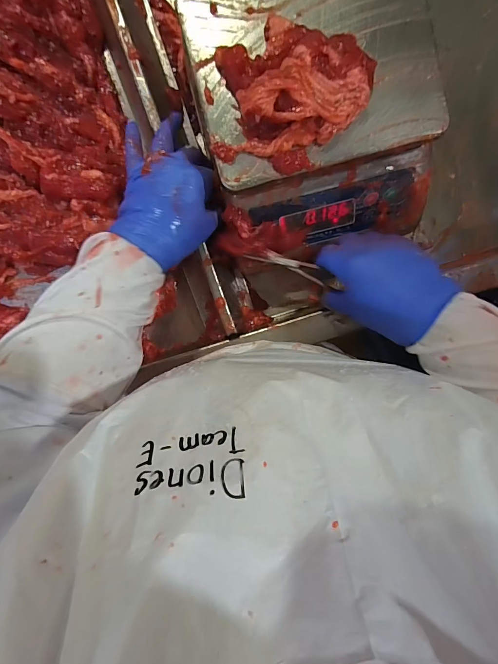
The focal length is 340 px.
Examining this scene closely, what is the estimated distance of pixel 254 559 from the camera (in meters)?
0.132

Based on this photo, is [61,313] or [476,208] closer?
[61,313]

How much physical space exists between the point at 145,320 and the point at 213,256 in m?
0.123

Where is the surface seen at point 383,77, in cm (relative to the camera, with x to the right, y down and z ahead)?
(12.6, -24.0, 32.2)

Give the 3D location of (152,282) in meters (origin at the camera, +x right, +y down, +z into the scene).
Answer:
(-0.090, -0.047, 0.319)

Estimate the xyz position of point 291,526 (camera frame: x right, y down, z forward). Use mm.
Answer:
(18, 81, 143)

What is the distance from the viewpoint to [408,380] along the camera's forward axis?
9.29 inches

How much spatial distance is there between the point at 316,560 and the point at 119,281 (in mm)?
255

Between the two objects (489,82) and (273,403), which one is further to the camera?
(489,82)

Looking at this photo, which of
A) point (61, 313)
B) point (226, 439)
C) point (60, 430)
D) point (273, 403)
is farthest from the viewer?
point (61, 313)

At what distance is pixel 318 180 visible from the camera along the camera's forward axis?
0.359m

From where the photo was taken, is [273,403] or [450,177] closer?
[273,403]

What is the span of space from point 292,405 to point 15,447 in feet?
0.569

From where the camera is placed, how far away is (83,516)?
0.497 feet

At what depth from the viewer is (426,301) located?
0.308 metres

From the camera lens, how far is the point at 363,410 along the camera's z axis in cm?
20.0

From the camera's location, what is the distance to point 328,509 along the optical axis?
0.147m

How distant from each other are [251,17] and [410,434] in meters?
0.379

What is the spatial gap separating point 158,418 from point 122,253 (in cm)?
17.2

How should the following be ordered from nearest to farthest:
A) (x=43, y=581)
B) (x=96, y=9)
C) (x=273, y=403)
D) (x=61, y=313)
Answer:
(x=43, y=581) → (x=273, y=403) → (x=61, y=313) → (x=96, y=9)

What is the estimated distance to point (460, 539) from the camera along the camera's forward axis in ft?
0.463

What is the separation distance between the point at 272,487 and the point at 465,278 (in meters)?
0.397

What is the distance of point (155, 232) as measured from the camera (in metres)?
0.328
